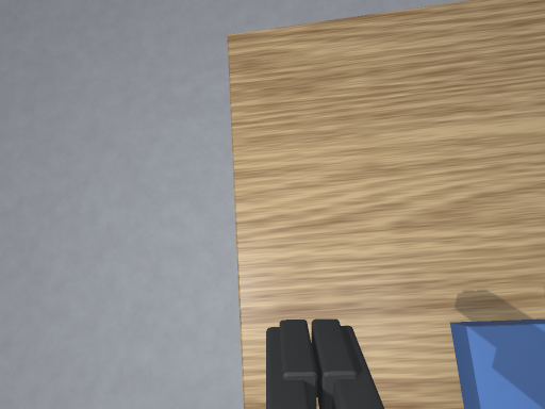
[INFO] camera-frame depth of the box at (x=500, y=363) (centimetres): 27.4
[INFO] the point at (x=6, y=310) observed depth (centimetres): 125.1
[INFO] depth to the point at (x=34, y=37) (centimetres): 155.3
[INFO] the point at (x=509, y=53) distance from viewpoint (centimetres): 37.7
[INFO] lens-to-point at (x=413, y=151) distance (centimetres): 36.1
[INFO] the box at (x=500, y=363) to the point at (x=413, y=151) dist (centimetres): 20.8
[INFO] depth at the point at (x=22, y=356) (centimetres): 120.3
